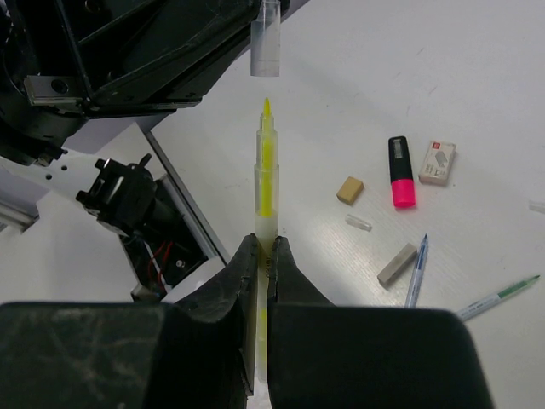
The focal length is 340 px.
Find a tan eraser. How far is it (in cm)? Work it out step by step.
Location: (351, 189)
Edges: (343, 201), (357, 180)
Apparent size = √((357 − 343)² + (201 − 180)²) = 25 px
True size ≈ 3.5 cm
Distance from the camera = focal length × true size ÷ apparent size = 340 × 3.5 ÷ 25 = 47.6 cm
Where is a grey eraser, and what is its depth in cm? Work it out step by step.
Location: (405, 256)
Edges: (380, 283), (415, 247)
Apparent size = √((415 − 380)² + (283 − 247)²) = 50 px
True size ≈ 5.6 cm
Distance from the camera = focal length × true size ÷ apparent size = 340 × 5.6 ÷ 50 = 38.1 cm
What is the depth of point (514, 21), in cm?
48.7
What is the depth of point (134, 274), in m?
0.521
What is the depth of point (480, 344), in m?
0.324
